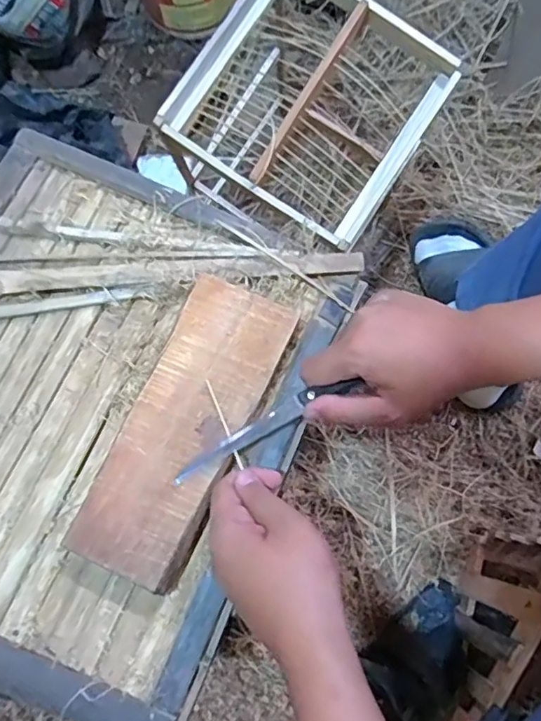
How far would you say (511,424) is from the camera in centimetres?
79.6

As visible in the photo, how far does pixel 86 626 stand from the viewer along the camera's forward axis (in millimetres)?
423

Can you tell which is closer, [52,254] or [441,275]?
[52,254]

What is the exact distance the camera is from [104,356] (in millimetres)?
474

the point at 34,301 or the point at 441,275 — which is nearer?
the point at 34,301

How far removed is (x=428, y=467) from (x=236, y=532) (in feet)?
1.53

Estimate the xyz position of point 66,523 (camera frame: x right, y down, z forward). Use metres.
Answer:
(-0.155, 0.124, 0.440)

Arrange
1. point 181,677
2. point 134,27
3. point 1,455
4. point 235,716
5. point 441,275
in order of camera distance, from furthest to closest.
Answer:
point 134,27 → point 441,275 → point 235,716 → point 1,455 → point 181,677

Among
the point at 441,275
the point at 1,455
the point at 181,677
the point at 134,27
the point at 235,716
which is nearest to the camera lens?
the point at 181,677

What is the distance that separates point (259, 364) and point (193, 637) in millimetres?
204

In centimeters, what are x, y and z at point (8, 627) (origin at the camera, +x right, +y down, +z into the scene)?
(-18.9, 19.2, 42.1)

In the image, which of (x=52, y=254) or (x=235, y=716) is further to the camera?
(x=235, y=716)

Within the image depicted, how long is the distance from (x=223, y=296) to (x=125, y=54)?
2.518ft

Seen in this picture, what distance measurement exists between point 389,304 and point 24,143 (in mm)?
366

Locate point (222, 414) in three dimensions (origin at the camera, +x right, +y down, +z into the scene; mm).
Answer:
(-36, 41, 431)

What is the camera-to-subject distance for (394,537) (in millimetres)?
730

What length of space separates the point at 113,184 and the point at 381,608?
593 mm

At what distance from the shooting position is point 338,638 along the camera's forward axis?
1.039 ft

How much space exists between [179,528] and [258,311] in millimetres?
175

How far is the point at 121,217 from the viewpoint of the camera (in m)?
0.50

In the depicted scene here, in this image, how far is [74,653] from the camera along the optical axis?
1.367 ft

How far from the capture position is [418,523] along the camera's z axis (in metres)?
0.73

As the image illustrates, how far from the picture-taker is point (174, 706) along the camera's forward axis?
40.5 centimetres
